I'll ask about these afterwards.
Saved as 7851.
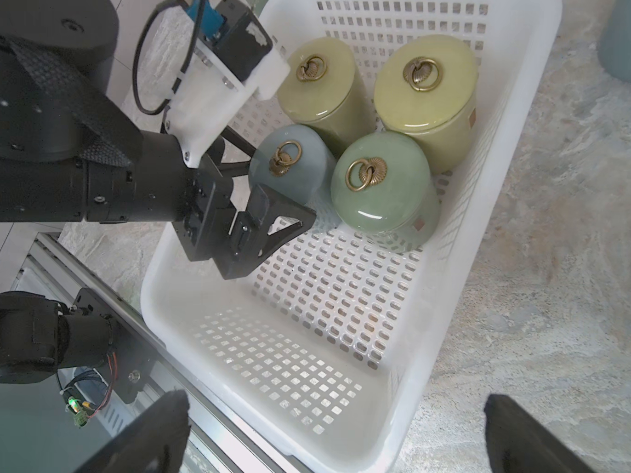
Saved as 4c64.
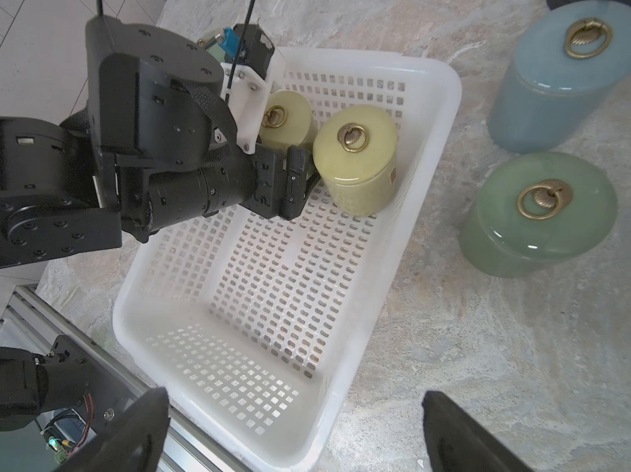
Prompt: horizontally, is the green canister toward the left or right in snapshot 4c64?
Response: right

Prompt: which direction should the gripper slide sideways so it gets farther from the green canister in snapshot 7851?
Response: left

